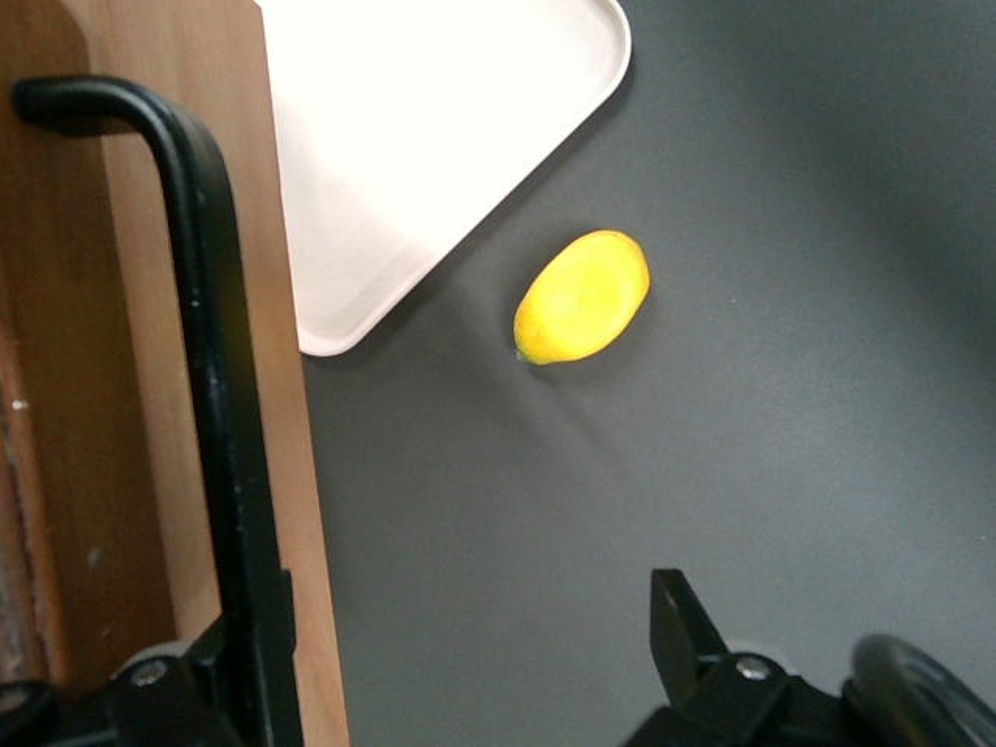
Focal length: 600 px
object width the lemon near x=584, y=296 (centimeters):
5.4
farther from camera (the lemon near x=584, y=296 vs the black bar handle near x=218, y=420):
lemon
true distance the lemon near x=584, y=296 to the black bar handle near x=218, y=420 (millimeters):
235
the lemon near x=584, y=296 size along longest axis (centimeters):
8.7
